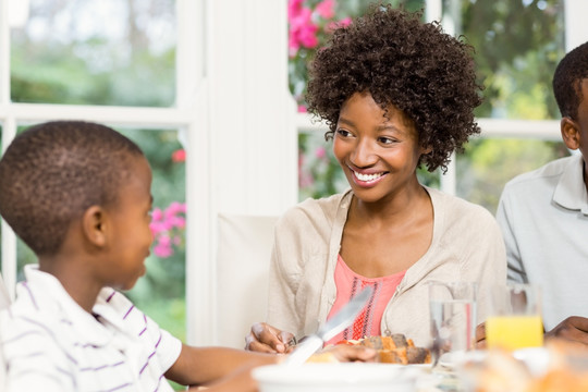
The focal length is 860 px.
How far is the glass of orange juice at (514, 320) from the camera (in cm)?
124.7
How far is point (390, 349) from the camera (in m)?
1.42
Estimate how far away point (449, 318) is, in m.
1.30
